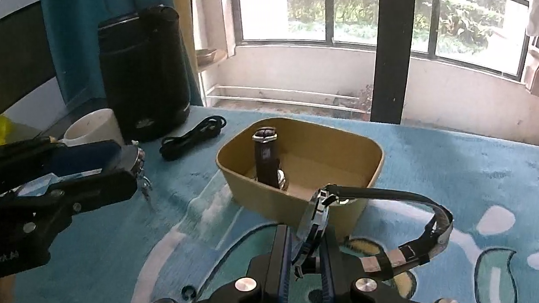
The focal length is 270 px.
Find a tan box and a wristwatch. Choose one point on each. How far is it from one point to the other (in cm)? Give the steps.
Tan box: pixel (318, 155), depth ≈ 32.2 cm
Wristwatch: pixel (417, 251), depth ≈ 11.6 cm
Gap in the image plane ≈ 6.6 cm
Depth gap = 32.2 − 11.6 = 20.6 cm
Straight-line distance = √(gap in the image plane² + depth gap²) = √(6.6² + 20.6²) = 21.6 cm
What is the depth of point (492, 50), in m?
1.426
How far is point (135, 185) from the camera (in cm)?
12.7
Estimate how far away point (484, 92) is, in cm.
151.1
